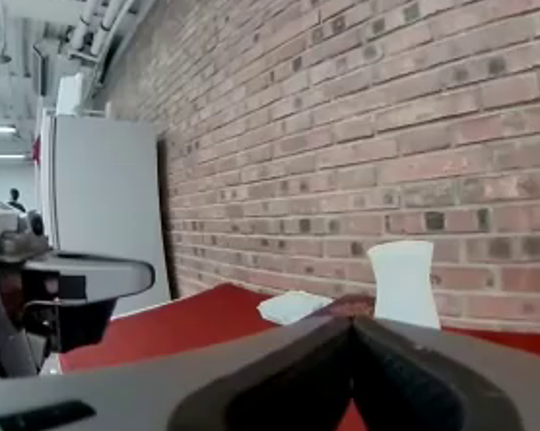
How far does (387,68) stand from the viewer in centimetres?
56.4

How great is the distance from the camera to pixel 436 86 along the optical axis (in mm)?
485

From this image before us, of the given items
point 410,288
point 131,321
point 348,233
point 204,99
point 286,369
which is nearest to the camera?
point 286,369

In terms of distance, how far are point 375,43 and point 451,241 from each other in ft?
1.588

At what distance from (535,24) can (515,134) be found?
216mm

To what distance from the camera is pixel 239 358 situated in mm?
80

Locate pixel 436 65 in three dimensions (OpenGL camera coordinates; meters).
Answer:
(0.325, 0.306, -0.477)

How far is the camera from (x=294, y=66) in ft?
2.592

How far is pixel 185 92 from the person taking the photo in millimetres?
1373

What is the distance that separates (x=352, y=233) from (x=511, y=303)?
391 mm

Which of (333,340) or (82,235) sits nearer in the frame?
(333,340)

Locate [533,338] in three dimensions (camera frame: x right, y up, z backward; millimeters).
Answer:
(452, -246, -379)

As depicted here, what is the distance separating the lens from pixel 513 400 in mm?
42

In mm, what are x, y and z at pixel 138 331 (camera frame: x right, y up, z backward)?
(-373, -321, -817)

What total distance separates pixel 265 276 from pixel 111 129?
3.402ft

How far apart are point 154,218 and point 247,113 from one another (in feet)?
2.713

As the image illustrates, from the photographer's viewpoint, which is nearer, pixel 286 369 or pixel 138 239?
pixel 286 369

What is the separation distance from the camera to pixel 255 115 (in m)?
0.951

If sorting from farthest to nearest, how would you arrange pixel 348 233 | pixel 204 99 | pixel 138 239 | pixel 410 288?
pixel 138 239 → pixel 204 99 → pixel 348 233 → pixel 410 288

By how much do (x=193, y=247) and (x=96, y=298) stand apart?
4.065ft

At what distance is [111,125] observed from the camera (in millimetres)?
1376

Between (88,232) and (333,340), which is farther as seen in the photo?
(88,232)

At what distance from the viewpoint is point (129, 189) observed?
1450mm
